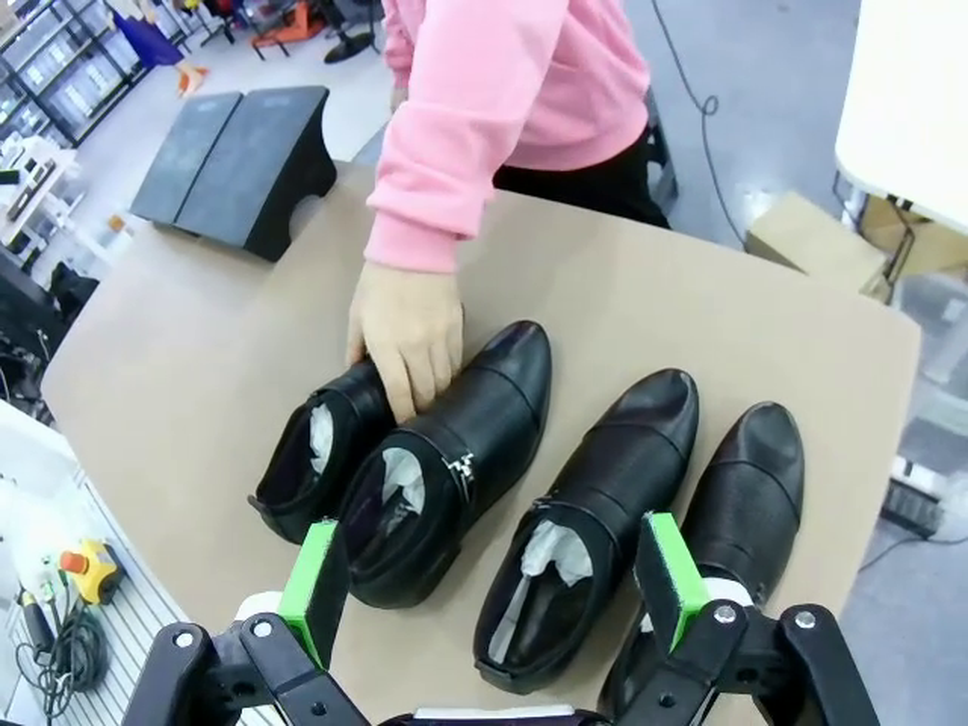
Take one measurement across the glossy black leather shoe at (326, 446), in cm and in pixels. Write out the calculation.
Physical size ~ 16.4 cm
Opposite edges: (274, 530), (375, 368)
Size in pixels = sqrt((375 - 274)**2 + (530 - 368)**2) = 191 px
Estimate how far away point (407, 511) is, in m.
0.383
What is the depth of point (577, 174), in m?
0.776
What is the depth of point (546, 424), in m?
0.471
